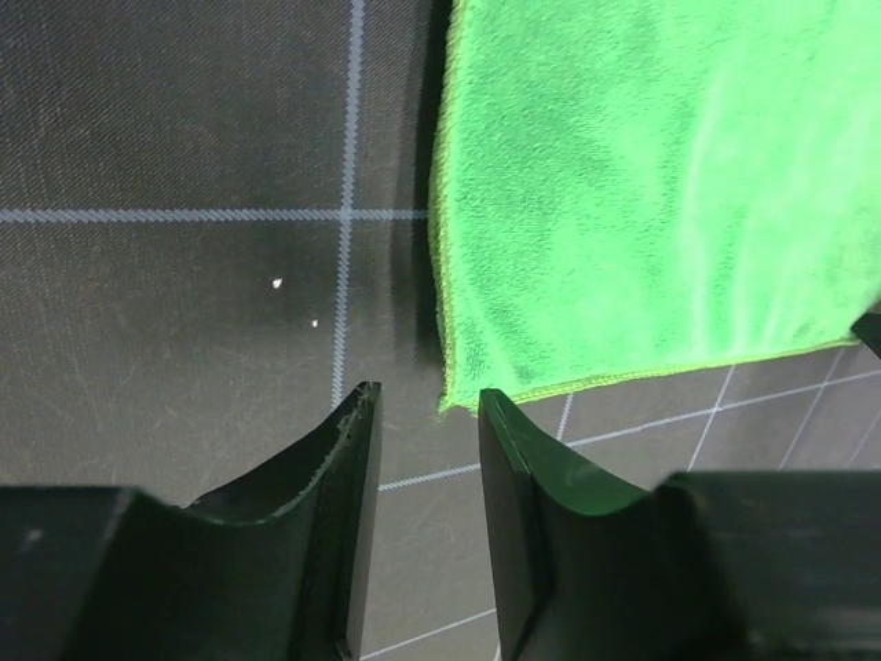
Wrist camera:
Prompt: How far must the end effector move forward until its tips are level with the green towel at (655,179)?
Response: 8.3 centimetres.

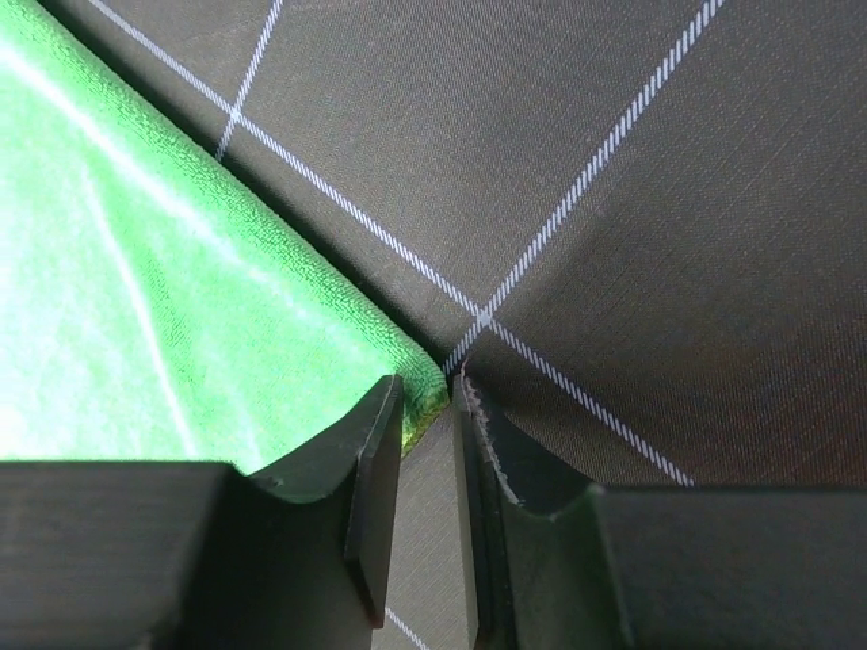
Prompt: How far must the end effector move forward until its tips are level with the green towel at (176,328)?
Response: 3.8 centimetres.

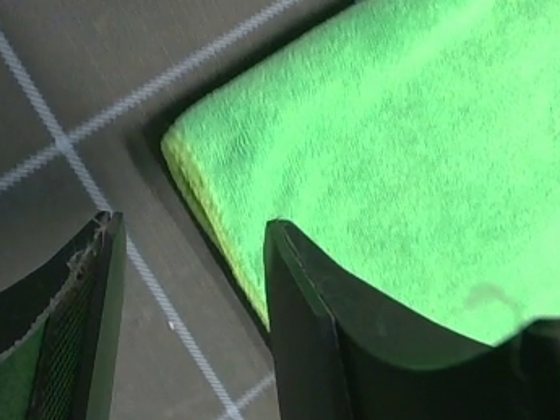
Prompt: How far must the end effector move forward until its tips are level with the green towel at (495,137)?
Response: 7.6 centimetres.

